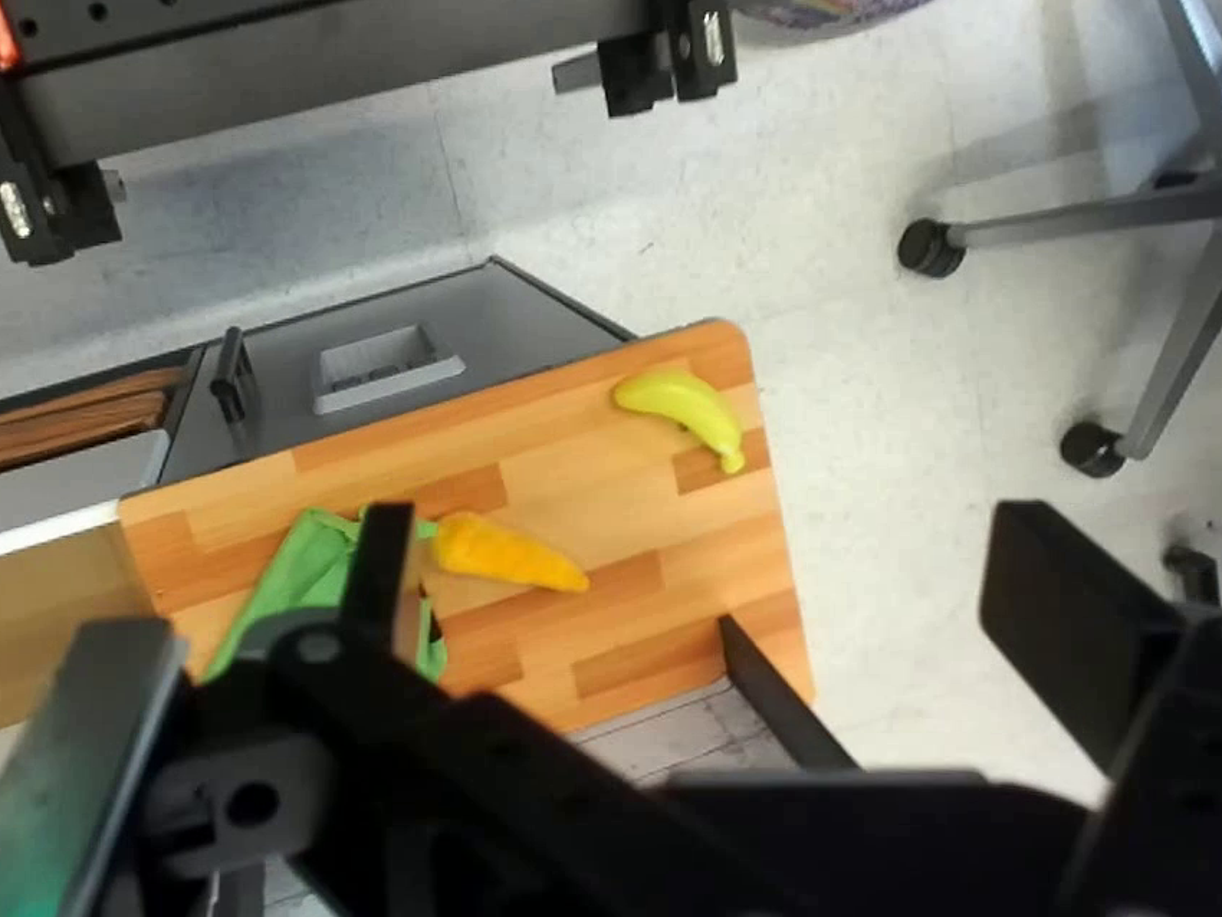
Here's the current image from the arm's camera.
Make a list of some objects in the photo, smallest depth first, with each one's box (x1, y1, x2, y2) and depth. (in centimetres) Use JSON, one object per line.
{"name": "green cloth", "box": [203, 509, 447, 681], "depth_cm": 61.8}
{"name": "orange toy carrot", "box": [433, 512, 589, 592], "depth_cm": 61.8}
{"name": "yellow toy banana", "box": [612, 369, 746, 474], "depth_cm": 63.5}

